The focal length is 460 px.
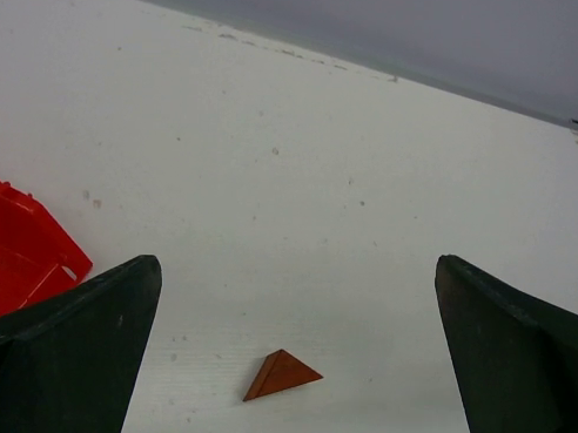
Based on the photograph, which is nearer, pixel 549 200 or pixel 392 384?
pixel 392 384

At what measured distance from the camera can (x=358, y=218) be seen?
1.602 ft

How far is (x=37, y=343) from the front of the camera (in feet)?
0.287

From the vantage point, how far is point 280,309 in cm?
40.6

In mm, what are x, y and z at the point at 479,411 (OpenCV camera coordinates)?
(47, 48, 110)

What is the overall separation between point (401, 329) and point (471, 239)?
0.173m

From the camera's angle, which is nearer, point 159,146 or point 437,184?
point 159,146

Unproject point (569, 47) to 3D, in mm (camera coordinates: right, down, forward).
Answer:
(430, -260, 667)

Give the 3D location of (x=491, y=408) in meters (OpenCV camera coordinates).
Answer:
(0.047, 0.045, 0.103)

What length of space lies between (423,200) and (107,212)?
35.0cm

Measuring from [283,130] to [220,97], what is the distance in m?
0.075

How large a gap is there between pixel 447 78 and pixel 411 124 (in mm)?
161

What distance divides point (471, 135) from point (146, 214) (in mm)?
474

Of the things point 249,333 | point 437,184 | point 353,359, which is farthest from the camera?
point 437,184

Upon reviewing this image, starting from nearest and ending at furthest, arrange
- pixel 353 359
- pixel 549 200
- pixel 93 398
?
pixel 93 398 < pixel 353 359 < pixel 549 200

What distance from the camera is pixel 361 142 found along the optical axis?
542mm

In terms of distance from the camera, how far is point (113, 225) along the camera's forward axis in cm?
37.9

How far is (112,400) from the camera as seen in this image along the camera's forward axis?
4.65 inches

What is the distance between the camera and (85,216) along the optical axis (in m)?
0.374

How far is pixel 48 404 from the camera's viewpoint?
0.091 m

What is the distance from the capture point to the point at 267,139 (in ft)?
1.590

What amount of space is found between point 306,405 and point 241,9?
452mm

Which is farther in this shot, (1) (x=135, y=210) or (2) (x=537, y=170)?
(2) (x=537, y=170)
